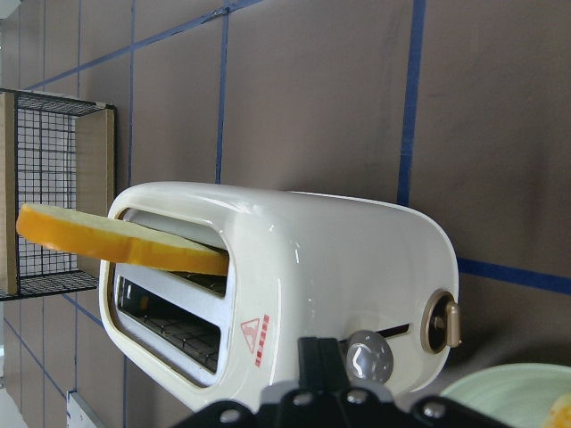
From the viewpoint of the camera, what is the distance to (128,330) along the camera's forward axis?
301mm

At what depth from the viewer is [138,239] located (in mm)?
205

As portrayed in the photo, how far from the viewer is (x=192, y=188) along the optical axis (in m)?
0.245

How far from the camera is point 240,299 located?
20.4 centimetres

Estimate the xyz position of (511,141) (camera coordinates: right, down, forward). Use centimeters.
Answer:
(14.5, -4.7, 26.7)

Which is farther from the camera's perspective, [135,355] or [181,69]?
[181,69]

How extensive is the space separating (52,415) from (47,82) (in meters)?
0.798

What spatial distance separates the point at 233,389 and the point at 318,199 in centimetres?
10.7

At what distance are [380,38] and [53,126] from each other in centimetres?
72.4

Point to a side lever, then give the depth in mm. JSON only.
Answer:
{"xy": [442, 323], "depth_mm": 247}

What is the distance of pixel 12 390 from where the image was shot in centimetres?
131.3

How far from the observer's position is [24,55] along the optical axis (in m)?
1.103

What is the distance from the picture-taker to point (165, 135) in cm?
58.3

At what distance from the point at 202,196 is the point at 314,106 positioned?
19.2cm

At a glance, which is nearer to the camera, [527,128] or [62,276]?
[527,128]

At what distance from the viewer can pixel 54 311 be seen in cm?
96.8

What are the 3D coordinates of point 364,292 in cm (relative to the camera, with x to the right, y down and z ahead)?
(3.8, 3.9, 20.6)

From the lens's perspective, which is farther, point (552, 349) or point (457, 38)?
point (457, 38)

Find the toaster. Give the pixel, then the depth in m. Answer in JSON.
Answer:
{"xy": [294, 285], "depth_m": 0.182}
